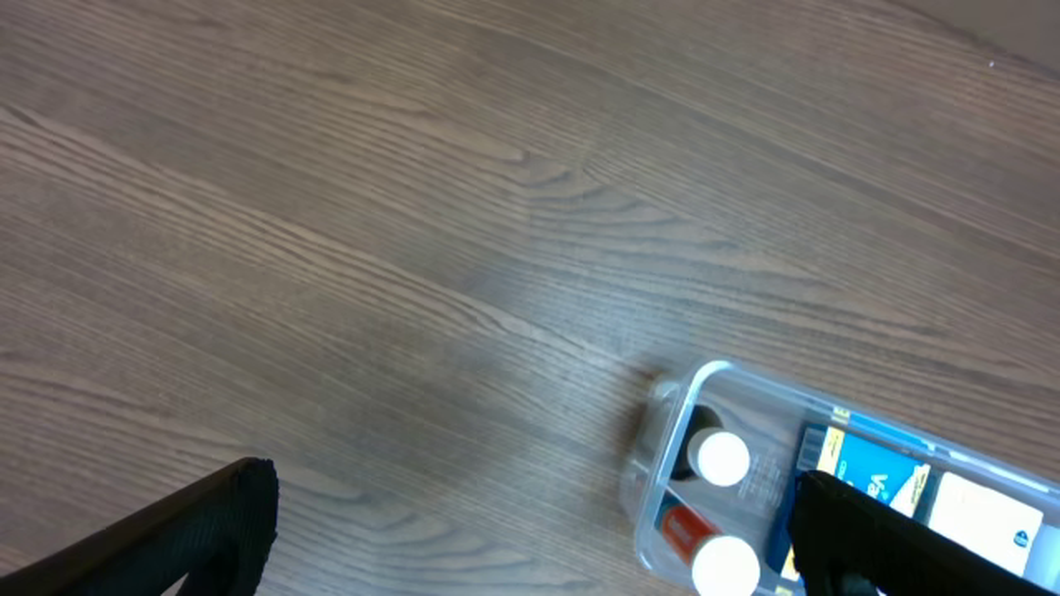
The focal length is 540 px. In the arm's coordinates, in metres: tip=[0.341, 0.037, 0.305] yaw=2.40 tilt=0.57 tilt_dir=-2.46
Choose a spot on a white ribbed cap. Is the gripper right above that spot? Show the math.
White ribbed cap: at (726, 570)
Where the gripper would land: (490, 387)
Error right in the picture: about 0.117 m
Error up in the picture: about -0.083 m
Picture right, in the arm's axes = (cos(yaw), sin(yaw)) = (cos(2.40), sin(2.40)) = (-0.737, 0.675)
Picture up, in the arm's axes = (-sin(yaw), cos(yaw)) = (-0.675, -0.737)
Move = error right * picture right + error up * picture up = 0.117 * (-0.737, 0.675) + (-0.083) * (-0.675, -0.737) = (-0.030, 0.140) m
Target = tip + move = (0.341, 0.037) + (-0.030, 0.140) = (0.311, 0.177) m
Length of the move = sqrt((-0.030)^2 + 0.140^2) = 0.143 m
Lined up (within 0.02 m)? 0.143 >= 0.02, so no
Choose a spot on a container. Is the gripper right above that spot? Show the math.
Container: at (804, 431)
Where the gripper would land: (490, 387)
Error right in the picture: about 0.246 m
Error up in the picture: about -0.033 m
Picture right, in the arm's axes = (cos(yaw), sin(yaw)) = (cos(2.40), sin(2.40)) = (-0.737, 0.675)
Picture up, in the arm's axes = (-sin(yaw), cos(yaw)) = (-0.675, -0.737)
Move = error right * picture right + error up * picture up = 0.246 * (-0.737, 0.675) + (-0.033) * (-0.675, -0.737) = (-0.159, 0.190) m
Target = tip + move = (0.341, 0.037) + (-0.159, 0.190) = (0.182, 0.227) m
Length of the move = sqrt((-0.159)^2 + 0.190^2) = 0.248 m
Lined up (within 0.02 m)? 0.248 >= 0.02, so no
